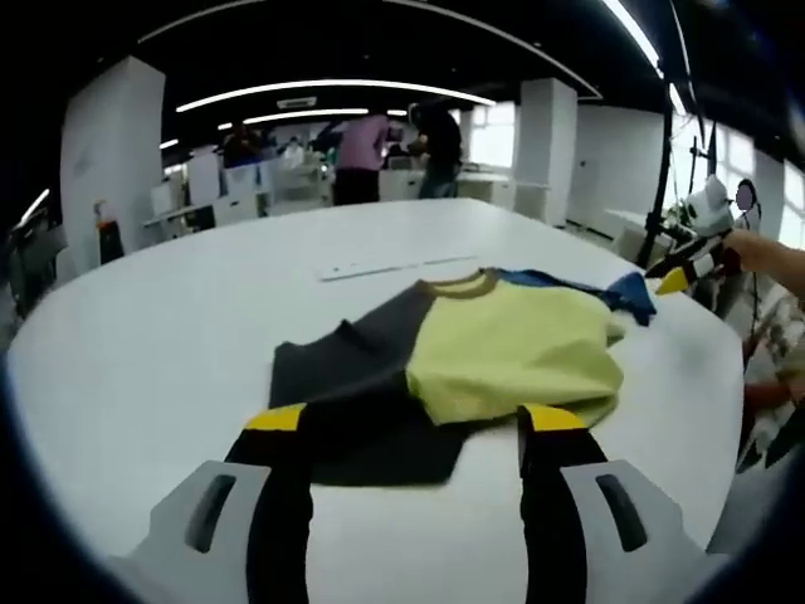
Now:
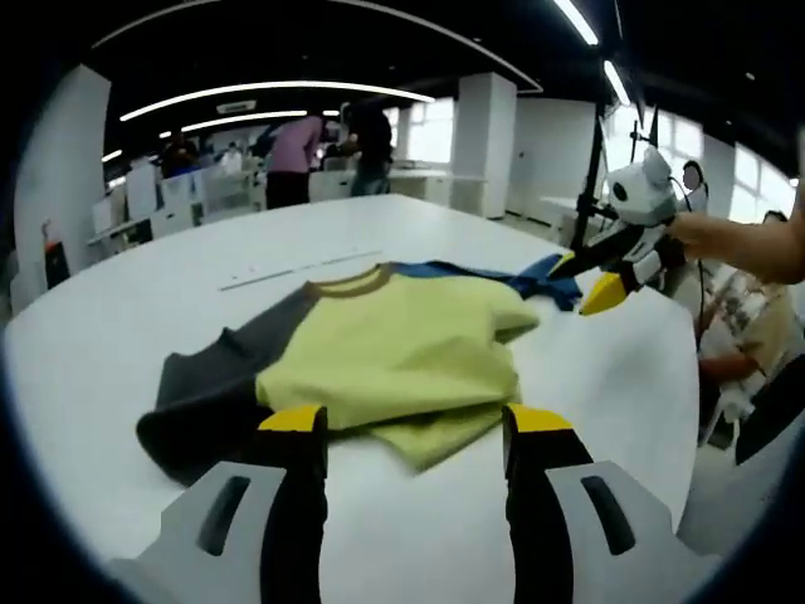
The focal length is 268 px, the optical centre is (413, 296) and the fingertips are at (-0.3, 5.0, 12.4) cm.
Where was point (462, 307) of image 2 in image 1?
[578, 316]
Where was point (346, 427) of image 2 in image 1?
[495, 416]
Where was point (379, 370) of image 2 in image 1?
[513, 367]
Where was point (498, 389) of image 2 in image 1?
[610, 387]
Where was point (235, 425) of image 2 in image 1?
[387, 418]
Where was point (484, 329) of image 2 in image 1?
[602, 336]
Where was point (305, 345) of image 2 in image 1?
[434, 341]
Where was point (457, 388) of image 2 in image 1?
[579, 385]
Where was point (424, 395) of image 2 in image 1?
[551, 391]
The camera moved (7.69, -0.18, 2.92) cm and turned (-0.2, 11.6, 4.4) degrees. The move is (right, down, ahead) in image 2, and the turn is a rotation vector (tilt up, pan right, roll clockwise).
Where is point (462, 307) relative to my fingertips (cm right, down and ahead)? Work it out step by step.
Same point in image 1: (578, 316)
Lens distortion: too large to triangulate
Depth by eye ≈ 23.0 cm
Right of the camera = (x − centre x) × depth / focal length = (462 − 413) × 23.0 / 268 = 4.2 cm
Down from the camera = (y − centre y) × depth / focal length = (307 − 296) × 23.0 / 268 = 0.9 cm
Offset = (right, down, depth) − fingertips = (4.2, 0.9, 23.0) − (-0.3, 5.0, 12.4) = (4.5, -4.1, 10.6) cm
Would the fingertips close on that exact spot? no
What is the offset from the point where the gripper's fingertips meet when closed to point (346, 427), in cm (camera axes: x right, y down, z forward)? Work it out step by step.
Same point in image 1: (495, 416)
Lens distortion: too large to triangulate
Depth by eye ≈ 16.8 cm
Right of the camera ≈ -4.7 cm
Down from the camera ≈ 9.2 cm
Offset = (right, down, depth) − fingertips = (-4.7, 9.2, 16.8) − (-0.3, 5.0, 12.4) = (-4.4, 4.2, 4.4) cm
Would the fingertips close on that exact spot? no
